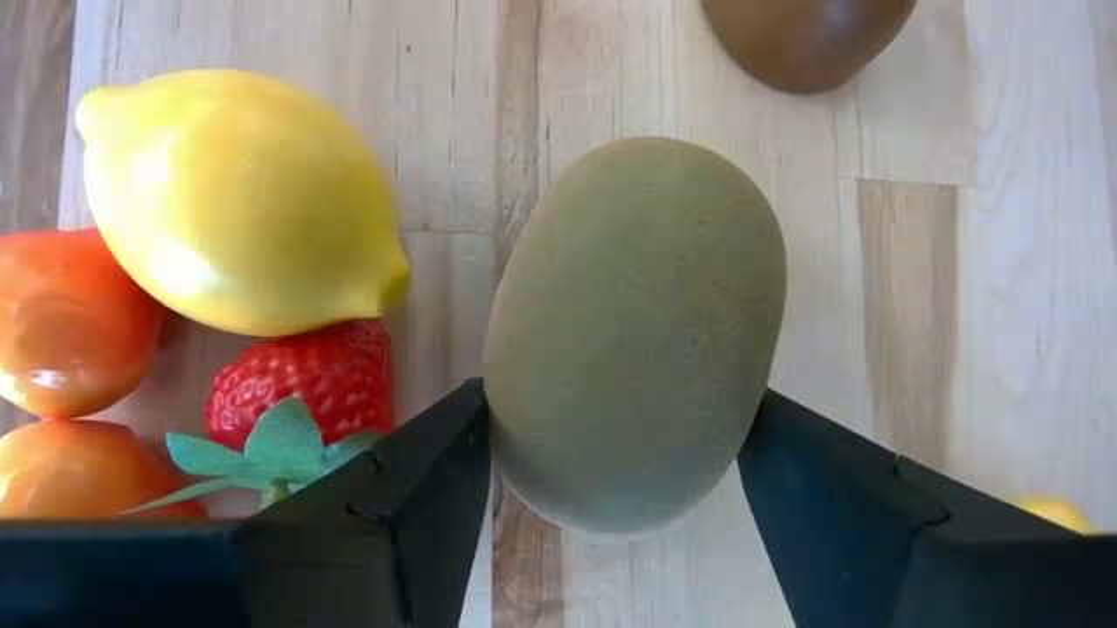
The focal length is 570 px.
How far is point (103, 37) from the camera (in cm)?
11.6
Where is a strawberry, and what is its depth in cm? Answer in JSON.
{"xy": [299, 393], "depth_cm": 9.0}
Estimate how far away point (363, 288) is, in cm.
9.2
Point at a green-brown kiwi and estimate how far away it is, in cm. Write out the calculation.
Location: (637, 332)
Opposite edges: (588, 530), (675, 140)
Span in the image = √((675 - 588)² + (530 - 140)²) = 400 px
True span ≈ 6.2 cm
Distance = focal length × true span / span in the image = 570 × 6.2 / 400 = 8.8 cm
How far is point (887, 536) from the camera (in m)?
0.063
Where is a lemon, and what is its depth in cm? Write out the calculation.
Location: (236, 201)
Opposite edges: (216, 70), (268, 336)
Span in the image = √((268 - 216)² + (336 - 70)²) = 271 px
True span ≈ 4.2 cm
Distance = focal length × true span / span in the image = 570 × 4.2 / 271 = 8.8 cm
